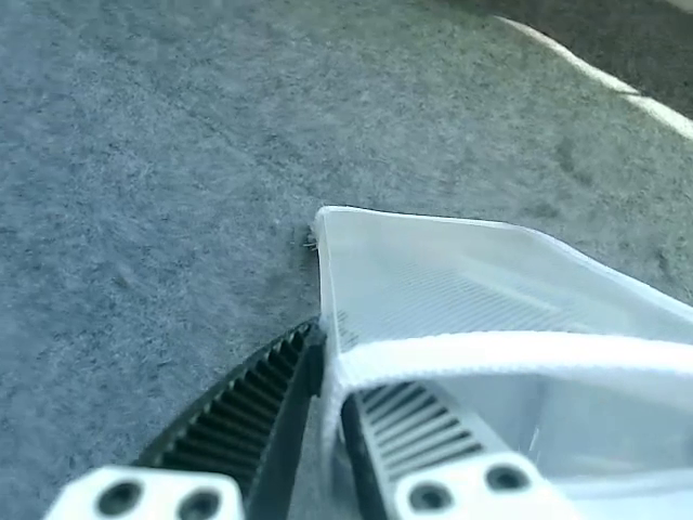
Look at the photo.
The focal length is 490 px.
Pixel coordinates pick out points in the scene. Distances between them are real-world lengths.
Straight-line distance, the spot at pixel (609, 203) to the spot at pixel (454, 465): 29 centimeters.
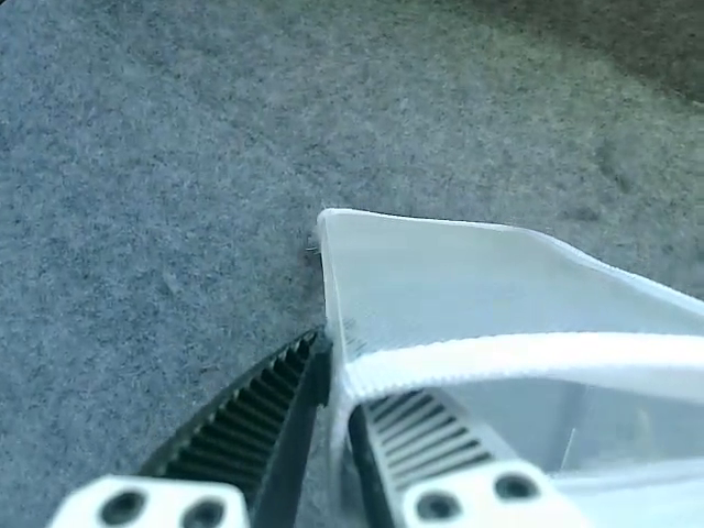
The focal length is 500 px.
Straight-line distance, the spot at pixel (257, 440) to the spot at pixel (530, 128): 31 centimeters.
